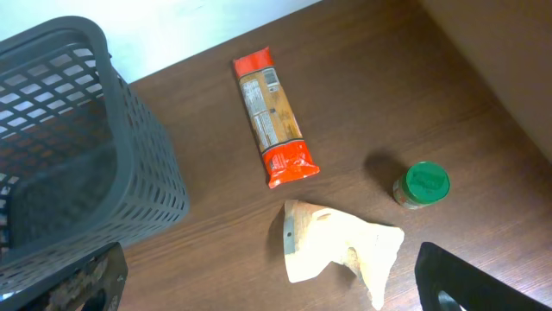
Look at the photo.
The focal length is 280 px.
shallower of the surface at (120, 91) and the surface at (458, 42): the surface at (120, 91)
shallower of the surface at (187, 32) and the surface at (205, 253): the surface at (205, 253)
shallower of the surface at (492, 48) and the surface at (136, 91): the surface at (492, 48)
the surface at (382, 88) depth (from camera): 0.59 m
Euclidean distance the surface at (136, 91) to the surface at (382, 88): 0.57 m
